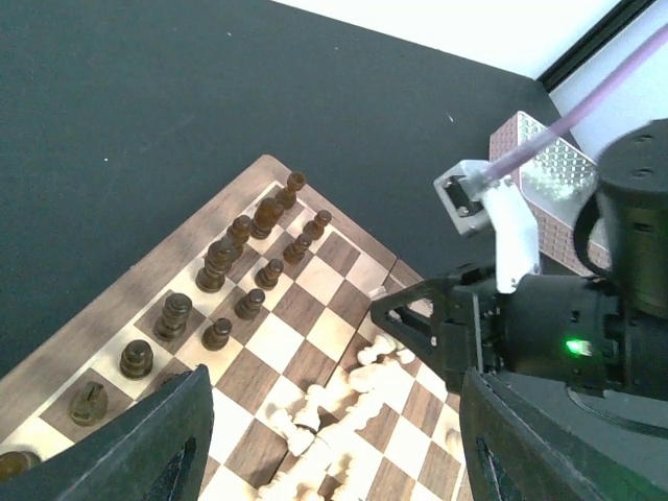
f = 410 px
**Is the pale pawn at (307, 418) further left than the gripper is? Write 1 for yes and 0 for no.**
1

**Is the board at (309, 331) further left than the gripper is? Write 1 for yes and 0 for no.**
1

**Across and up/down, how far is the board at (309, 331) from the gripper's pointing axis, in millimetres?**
Left: 21 mm, down: 101 mm.

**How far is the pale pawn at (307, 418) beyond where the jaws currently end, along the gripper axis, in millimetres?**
About 105 mm.

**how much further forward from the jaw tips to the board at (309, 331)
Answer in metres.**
About 0.162 m.

